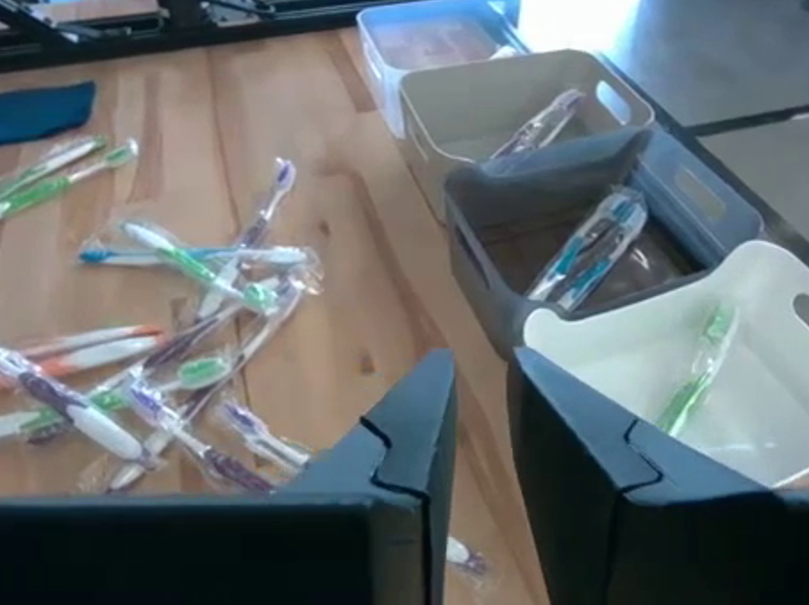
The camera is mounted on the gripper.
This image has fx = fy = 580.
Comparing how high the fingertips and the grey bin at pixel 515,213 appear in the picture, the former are lower.
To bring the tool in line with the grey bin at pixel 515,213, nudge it right.
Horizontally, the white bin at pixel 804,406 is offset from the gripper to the right.
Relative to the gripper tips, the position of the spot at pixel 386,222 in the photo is higher.
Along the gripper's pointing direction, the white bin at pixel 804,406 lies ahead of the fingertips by 9.2 inches.
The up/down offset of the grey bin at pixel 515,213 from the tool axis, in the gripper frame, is 2.5 inches down.
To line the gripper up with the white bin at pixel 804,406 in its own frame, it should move 9.2 inches to the right and 6.2 inches down.
